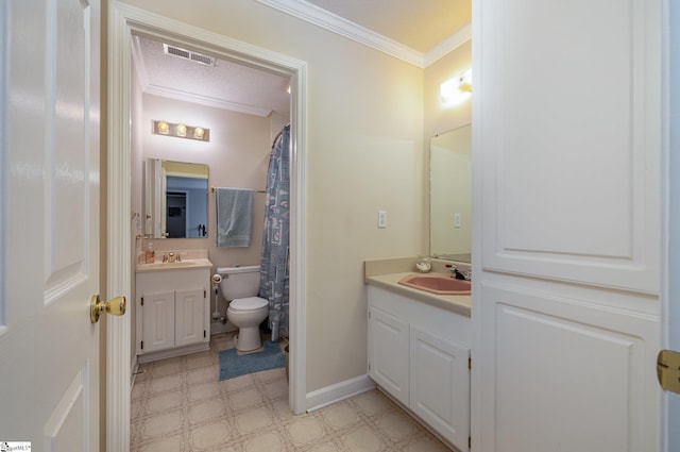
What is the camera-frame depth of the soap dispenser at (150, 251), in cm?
266.2
